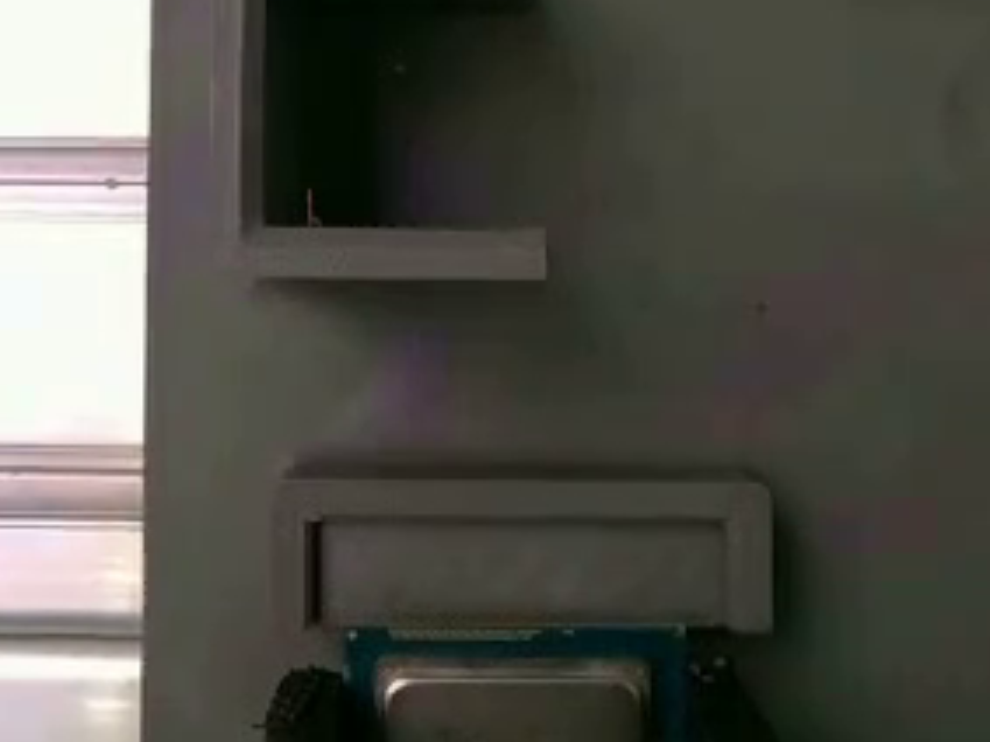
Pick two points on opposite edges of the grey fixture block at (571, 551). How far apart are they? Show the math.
True span ~ 5.8 cm
Edges: (274, 549), (771, 553)
Apparent span = sqrt((771 - 274)**2 + (553 - 549)**2) = 497 px
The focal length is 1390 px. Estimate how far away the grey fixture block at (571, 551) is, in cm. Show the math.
Depth = focal length * true span / apparent span = 1390 * 5.8 / 497 = 16.2 cm
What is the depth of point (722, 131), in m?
0.17
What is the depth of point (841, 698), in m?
0.17
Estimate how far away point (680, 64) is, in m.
0.17
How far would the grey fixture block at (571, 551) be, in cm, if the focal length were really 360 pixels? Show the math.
Depth = focal length * true span / apparent span = 360 * 5.8 / 497 = 4.2 cm
